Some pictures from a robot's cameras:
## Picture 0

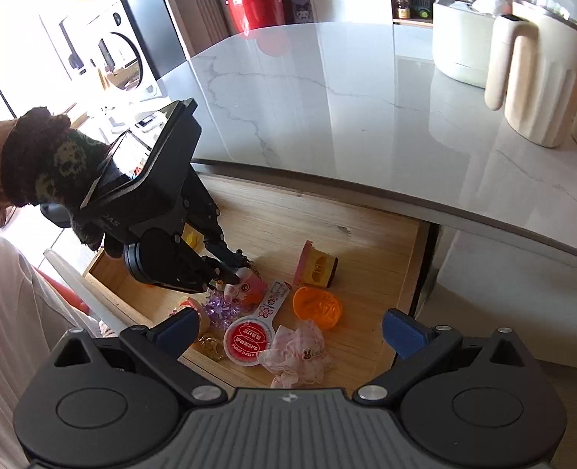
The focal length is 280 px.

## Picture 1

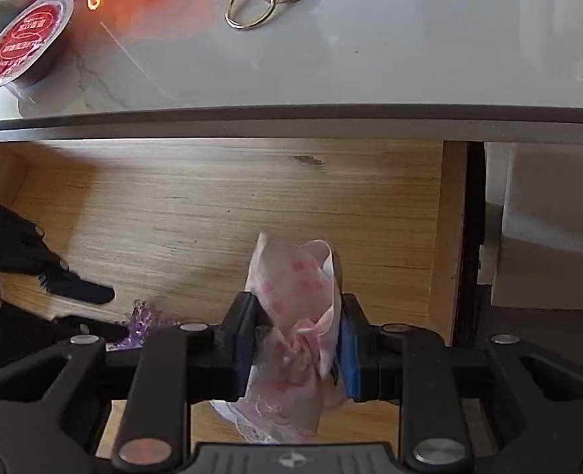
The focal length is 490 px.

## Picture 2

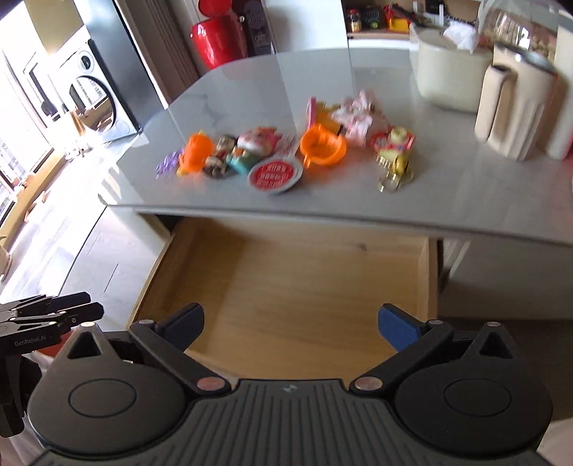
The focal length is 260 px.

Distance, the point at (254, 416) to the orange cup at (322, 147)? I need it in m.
0.291 m.
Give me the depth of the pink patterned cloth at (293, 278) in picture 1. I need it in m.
0.125 m.
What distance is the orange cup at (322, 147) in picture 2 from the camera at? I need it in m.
0.295 m.
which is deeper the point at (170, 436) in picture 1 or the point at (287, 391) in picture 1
The point at (287, 391) in picture 1.
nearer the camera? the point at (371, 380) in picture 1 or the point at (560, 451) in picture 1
The point at (560, 451) in picture 1.
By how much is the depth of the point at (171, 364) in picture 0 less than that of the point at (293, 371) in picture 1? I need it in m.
0.053 m.
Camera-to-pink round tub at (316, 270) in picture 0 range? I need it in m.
0.339 m.
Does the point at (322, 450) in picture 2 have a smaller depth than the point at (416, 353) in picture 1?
Yep.
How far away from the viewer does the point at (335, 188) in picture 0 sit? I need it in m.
0.223 m.
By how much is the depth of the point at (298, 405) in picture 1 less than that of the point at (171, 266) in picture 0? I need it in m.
0.107 m.
